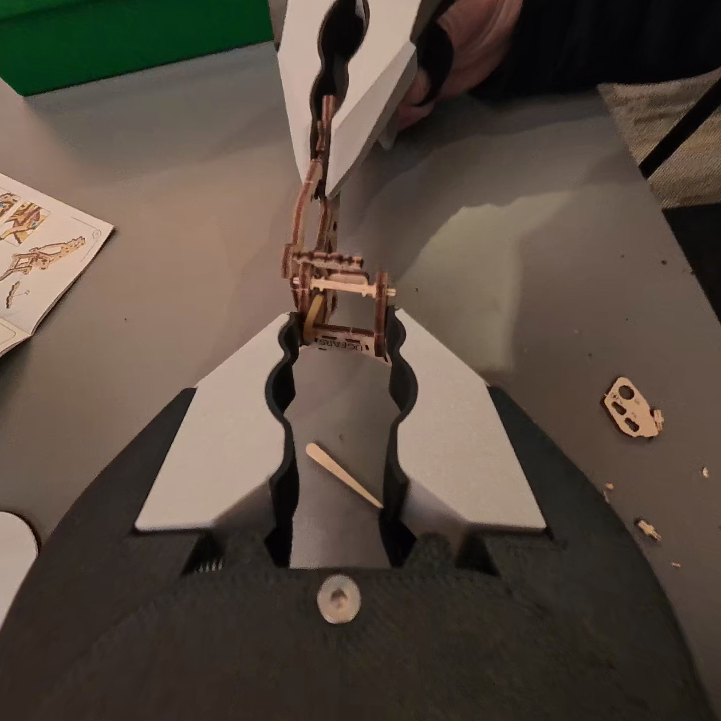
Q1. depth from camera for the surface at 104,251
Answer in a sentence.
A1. Its depth is about 0.232 m.

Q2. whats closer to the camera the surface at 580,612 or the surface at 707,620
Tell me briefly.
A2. The surface at 580,612, I think.

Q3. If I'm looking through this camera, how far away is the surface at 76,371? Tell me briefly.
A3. Somewhere near 0.209 m.

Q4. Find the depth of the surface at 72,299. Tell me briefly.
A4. 0.222 m from the camera.

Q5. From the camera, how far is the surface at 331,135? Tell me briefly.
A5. 0.141 m or so.

